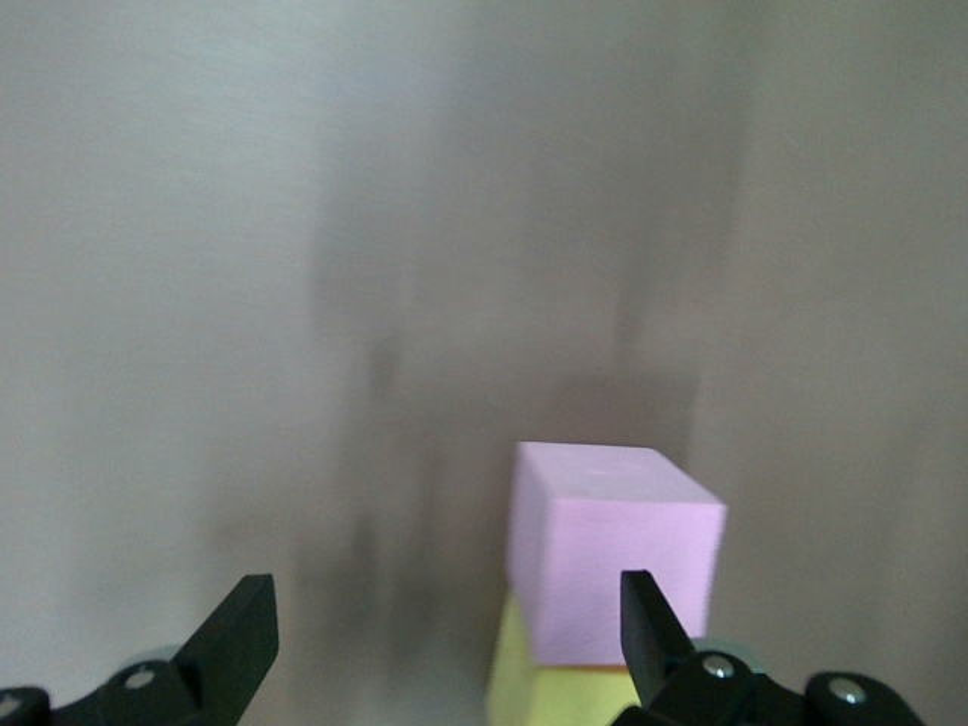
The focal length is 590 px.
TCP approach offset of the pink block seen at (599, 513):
2.5 cm.
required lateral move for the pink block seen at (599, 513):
Right.
